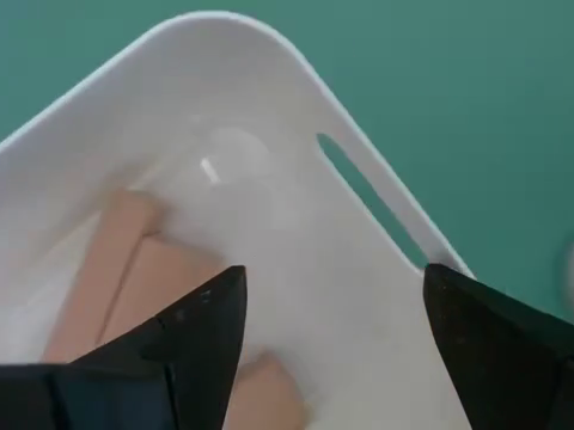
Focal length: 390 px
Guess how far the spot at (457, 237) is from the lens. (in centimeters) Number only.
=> 18.2
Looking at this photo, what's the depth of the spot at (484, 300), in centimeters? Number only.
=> 7.8
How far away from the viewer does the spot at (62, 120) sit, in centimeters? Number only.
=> 15.7
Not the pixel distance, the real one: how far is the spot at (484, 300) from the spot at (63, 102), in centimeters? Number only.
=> 16.2
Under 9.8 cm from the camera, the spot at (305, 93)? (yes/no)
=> no
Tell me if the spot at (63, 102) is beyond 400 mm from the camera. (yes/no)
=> no
